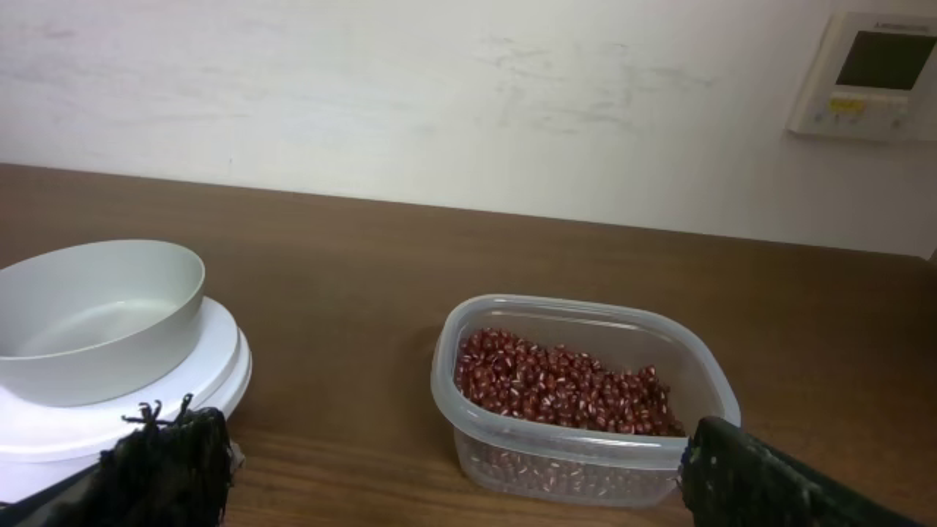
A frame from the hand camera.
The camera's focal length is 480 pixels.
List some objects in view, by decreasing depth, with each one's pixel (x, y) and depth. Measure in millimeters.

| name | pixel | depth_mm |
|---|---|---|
| white wall thermostat | [870, 73] | 499 |
| white bowl | [92, 322] | 311 |
| red bean | [505, 374] | 283 |
| clear plastic container | [498, 453] | 244 |
| white kitchen scale | [41, 447] | 237 |

